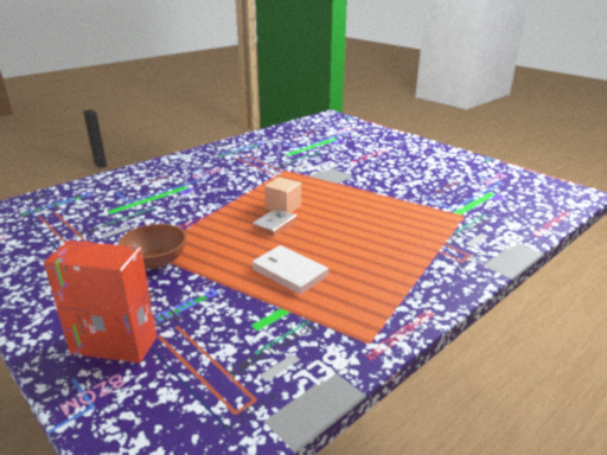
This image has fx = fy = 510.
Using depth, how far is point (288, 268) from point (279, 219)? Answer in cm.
13.8
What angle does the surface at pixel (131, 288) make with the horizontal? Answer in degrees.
89
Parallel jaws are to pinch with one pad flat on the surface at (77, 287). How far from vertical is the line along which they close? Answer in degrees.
90
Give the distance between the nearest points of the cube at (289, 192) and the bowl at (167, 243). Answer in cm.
16.7
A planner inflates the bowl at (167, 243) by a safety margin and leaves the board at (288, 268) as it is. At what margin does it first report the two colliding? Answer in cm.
9.6
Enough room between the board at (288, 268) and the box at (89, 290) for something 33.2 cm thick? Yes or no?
no
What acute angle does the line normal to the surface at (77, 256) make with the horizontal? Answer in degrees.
90
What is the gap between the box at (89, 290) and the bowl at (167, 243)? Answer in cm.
10.4
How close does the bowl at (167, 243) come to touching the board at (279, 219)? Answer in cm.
11.3
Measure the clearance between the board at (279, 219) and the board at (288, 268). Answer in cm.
4.5
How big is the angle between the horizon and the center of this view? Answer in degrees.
29
